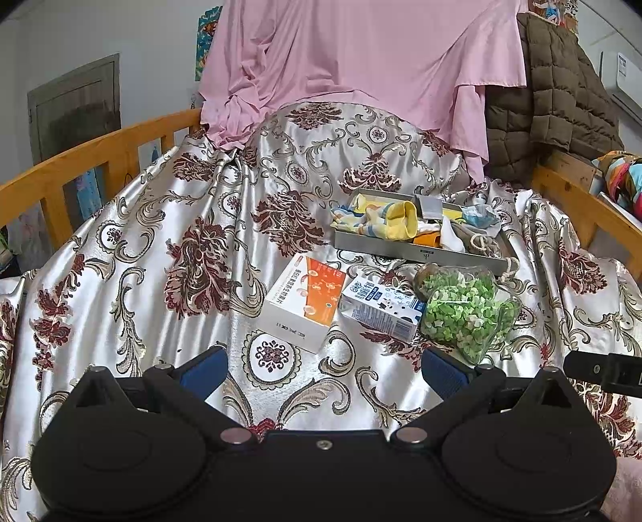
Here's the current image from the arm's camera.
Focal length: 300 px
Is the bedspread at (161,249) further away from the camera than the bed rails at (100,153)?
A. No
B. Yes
A
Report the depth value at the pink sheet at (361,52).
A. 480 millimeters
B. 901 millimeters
B
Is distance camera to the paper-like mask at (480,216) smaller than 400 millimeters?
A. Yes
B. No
B
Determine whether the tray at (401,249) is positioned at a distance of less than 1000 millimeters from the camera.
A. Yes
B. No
A
